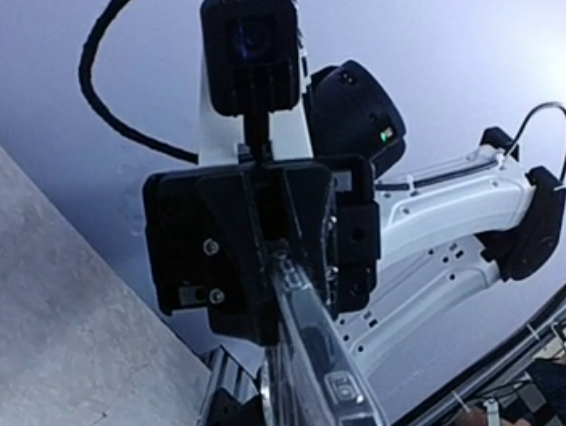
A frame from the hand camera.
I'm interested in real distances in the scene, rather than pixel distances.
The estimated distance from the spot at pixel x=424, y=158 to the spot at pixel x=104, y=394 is 50 cm.
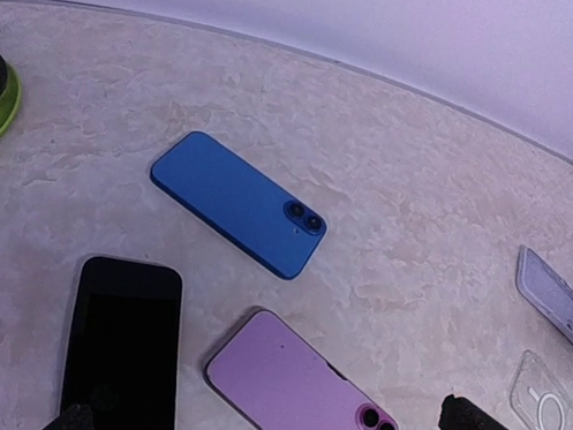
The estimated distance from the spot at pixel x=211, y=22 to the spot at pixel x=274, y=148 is 23 cm.
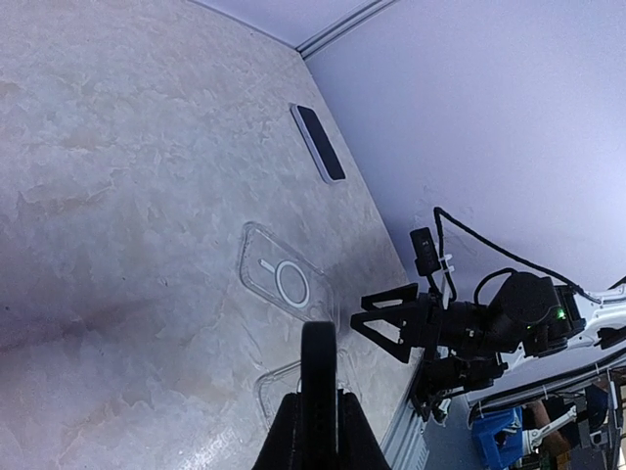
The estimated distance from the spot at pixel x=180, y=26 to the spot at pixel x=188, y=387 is 44 cm.
